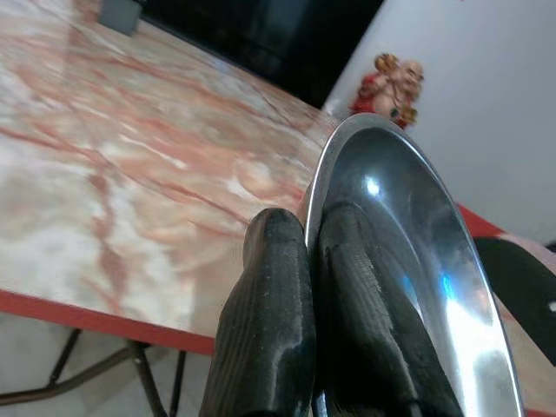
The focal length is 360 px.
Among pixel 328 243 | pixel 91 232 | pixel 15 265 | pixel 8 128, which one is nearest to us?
pixel 328 243

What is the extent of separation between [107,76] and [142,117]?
106 millimetres

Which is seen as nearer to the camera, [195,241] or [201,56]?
[195,241]

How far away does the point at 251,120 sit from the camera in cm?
61.4

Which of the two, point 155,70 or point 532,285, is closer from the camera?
point 155,70

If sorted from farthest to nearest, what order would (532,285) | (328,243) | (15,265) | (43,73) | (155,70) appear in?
(532,285) > (155,70) > (43,73) > (15,265) > (328,243)

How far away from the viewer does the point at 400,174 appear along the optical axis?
199 millimetres

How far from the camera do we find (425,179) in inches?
8.09

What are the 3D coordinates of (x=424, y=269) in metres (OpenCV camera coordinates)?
(0.089, 0.037, 0.219)

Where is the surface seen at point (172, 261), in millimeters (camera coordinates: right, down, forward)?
(-79, 37, 252)

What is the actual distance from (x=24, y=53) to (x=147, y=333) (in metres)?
0.38

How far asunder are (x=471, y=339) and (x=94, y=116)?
1.260 feet

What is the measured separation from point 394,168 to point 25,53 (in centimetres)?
43.9

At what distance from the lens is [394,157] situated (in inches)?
7.46

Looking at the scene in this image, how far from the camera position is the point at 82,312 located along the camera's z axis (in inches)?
7.63

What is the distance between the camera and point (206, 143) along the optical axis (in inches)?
17.31

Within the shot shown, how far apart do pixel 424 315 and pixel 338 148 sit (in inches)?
5.42

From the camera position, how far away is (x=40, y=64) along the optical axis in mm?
395

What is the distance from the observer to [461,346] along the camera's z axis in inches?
8.38

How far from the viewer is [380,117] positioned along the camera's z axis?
0.549ft

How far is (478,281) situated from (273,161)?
336mm

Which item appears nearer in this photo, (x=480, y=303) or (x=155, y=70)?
(x=480, y=303)

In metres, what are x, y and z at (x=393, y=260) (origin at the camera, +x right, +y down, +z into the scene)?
(0.063, 0.028, 0.200)
